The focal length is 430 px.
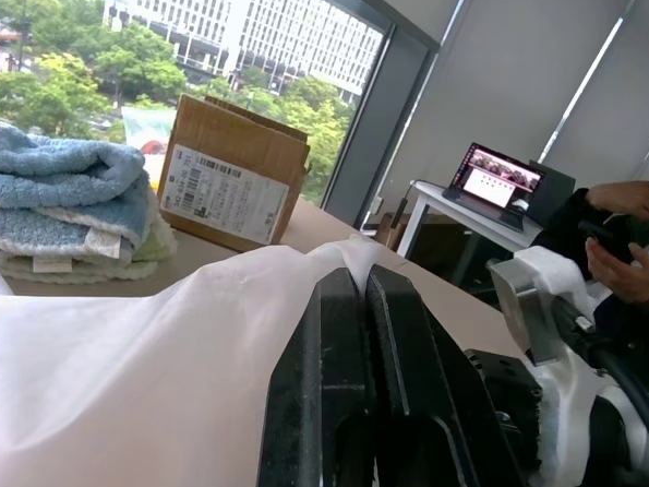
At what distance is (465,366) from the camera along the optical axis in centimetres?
6.6

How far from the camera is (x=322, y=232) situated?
2.187 ft

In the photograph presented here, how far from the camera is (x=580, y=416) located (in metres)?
0.188

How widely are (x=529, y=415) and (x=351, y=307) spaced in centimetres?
16.1

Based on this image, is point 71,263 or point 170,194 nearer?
point 71,263

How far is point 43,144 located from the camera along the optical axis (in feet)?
1.076

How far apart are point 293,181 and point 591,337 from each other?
348 mm

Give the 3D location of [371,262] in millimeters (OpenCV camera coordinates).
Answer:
(11, 4, 98)

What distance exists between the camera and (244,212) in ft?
1.560

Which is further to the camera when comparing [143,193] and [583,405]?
[143,193]

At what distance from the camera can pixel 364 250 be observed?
0.101 metres

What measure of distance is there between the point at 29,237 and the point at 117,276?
7.2 cm

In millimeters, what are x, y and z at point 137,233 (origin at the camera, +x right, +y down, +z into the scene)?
(-149, -8, 339)

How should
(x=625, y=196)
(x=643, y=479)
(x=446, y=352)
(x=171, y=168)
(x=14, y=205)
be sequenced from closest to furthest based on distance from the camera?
(x=446, y=352) → (x=643, y=479) → (x=14, y=205) → (x=171, y=168) → (x=625, y=196)

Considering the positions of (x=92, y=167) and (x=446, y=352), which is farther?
(x=92, y=167)

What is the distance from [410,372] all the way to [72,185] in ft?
1.082

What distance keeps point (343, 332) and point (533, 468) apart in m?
0.176

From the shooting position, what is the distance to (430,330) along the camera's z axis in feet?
0.232

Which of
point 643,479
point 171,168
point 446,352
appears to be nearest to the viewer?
point 446,352

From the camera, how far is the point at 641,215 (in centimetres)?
87.4

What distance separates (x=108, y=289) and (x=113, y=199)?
0.074 metres

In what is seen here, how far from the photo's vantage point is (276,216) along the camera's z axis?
48.0 centimetres

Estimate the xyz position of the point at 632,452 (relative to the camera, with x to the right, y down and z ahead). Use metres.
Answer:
(0.136, 0.093, 0.188)
